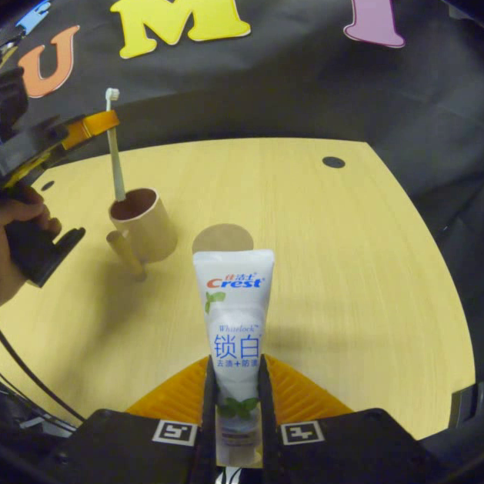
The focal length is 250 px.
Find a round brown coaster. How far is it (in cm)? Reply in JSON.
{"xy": [222, 237], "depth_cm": 37.8}
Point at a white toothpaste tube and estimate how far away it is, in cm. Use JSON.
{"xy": [234, 312], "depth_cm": 12.8}
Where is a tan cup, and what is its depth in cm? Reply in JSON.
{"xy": [145, 225], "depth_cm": 29.9}
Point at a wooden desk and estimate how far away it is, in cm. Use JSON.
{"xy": [348, 273], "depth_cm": 32.3}
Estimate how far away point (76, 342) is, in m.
0.267
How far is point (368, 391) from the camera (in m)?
0.214
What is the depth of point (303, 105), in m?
0.523
